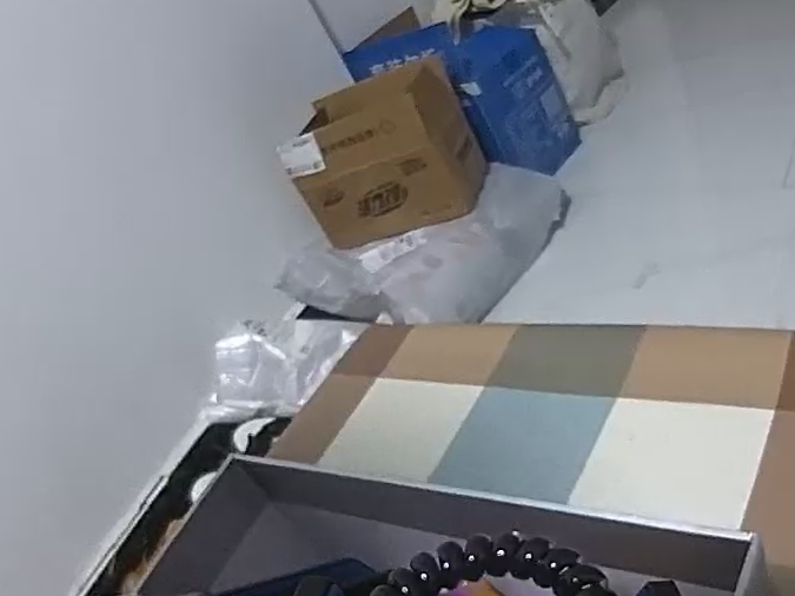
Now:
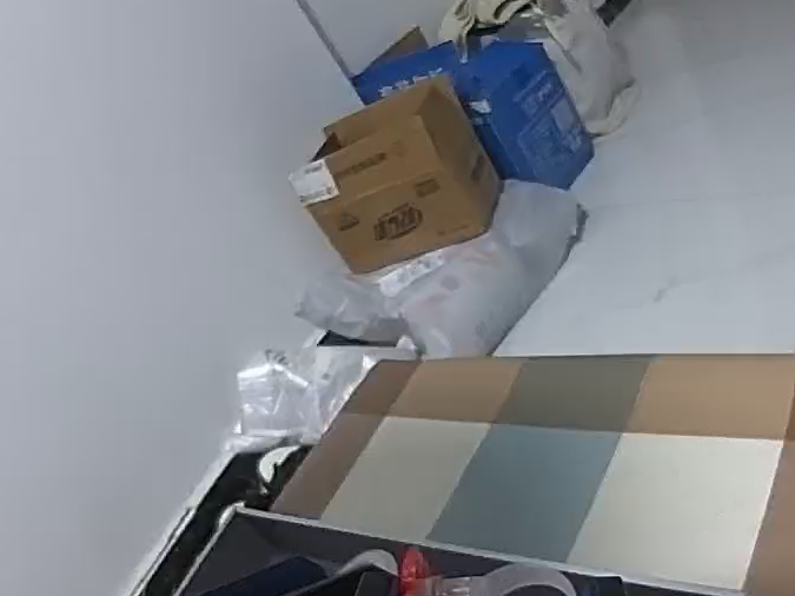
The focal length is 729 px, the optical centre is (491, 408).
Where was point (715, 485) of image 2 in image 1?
[708, 448]
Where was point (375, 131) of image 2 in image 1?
[364, 107]
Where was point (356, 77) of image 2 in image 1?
[347, 53]
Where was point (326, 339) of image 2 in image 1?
[305, 313]
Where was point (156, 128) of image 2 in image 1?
[146, 94]
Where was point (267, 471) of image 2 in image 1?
[242, 442]
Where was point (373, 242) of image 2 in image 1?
[357, 218]
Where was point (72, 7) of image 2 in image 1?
out of view
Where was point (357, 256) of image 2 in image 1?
[340, 231]
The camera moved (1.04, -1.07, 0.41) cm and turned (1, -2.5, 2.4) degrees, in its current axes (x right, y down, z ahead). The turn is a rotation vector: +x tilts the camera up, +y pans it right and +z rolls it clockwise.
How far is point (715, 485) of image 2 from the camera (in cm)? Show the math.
Match in image 1: (708, 448)
Lens distortion: too large to triangulate
Estimated depth ≈ 23.6 cm
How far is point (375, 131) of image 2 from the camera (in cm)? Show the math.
Match in image 1: (364, 107)
Lens distortion: too large to triangulate
Estimated depth ≈ 104.8 cm
